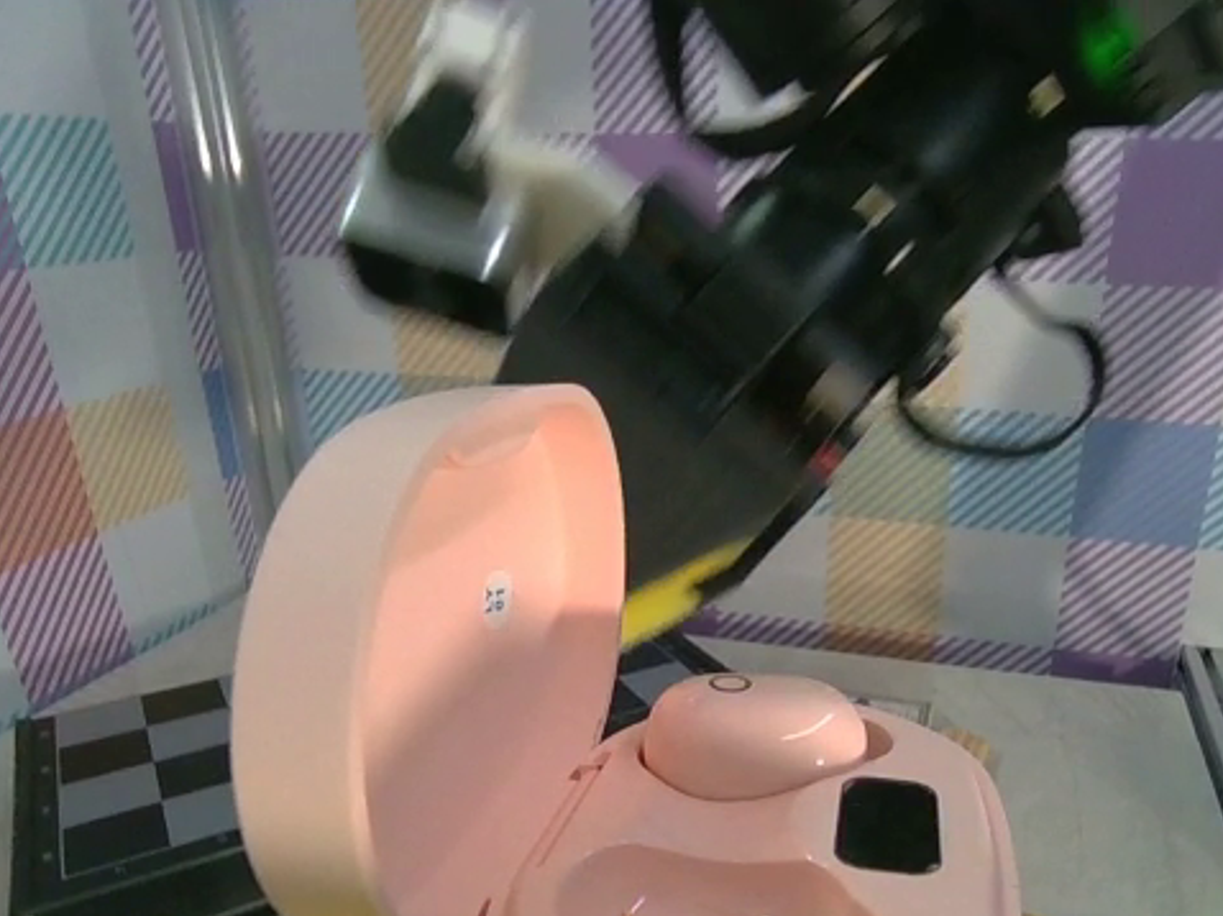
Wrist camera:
Q: After spinning the image a full circle, would the lid lie left or right of centre?
A: Left.
Q: If every pixel's x is replaced by image width minus x, does the lid then sit to the right or left of the pink earbud seen at <727, 735>?
A: Right.
